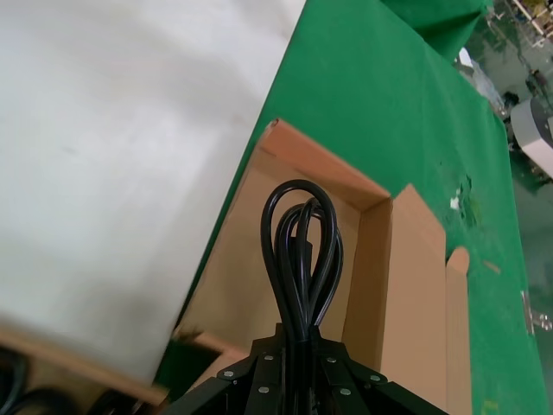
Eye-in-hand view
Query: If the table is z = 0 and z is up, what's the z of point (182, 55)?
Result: Its height is 0.0 centimeters.
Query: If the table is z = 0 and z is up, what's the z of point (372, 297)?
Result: Its height is 3.0 centimeters.
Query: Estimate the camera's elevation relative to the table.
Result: It's 30.0 centimeters up.
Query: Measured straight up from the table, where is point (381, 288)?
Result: Its height is 4.0 centimeters.
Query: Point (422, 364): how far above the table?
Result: It's 2.3 centimeters up.
